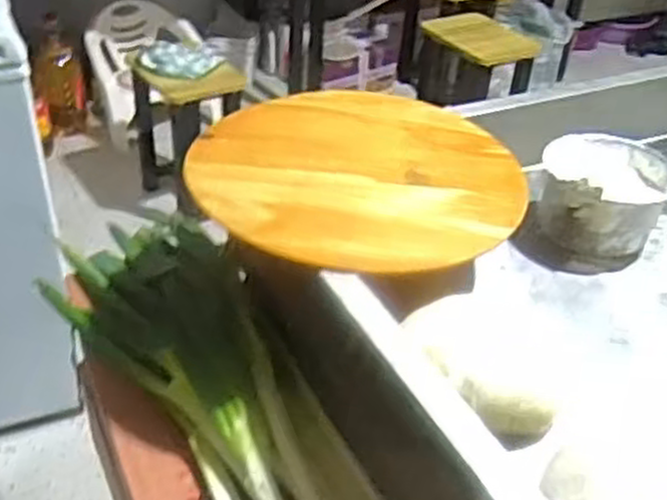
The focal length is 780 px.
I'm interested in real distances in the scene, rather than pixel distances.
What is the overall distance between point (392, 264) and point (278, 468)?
22.3 cm

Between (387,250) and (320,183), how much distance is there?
11.9 cm

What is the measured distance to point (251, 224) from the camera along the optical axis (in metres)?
0.776

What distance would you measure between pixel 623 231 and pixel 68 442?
120.6 cm

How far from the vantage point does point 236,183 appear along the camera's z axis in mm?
819

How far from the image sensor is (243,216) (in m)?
0.785

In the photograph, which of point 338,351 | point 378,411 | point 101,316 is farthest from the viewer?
point 101,316

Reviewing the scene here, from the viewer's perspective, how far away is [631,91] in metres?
1.190

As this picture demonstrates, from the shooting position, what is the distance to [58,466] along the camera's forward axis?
1564 millimetres

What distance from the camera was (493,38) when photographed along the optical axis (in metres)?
2.452

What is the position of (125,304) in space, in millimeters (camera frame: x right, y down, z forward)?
(-246, 64, 913)

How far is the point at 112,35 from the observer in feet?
9.069

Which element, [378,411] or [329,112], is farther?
[329,112]

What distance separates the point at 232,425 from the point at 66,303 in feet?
1.076

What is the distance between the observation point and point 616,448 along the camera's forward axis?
0.742m

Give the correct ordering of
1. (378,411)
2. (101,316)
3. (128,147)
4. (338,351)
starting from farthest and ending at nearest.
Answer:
(128,147) → (101,316) → (338,351) → (378,411)

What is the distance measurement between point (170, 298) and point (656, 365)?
53.3cm

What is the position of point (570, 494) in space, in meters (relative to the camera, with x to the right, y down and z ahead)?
(0.175, 0.181, 0.578)

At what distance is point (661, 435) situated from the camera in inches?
29.80

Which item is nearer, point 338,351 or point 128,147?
point 338,351

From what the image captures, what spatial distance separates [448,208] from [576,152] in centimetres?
22.9

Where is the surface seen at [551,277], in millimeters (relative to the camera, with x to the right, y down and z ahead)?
(246, 32, 903)

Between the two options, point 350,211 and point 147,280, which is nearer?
point 350,211
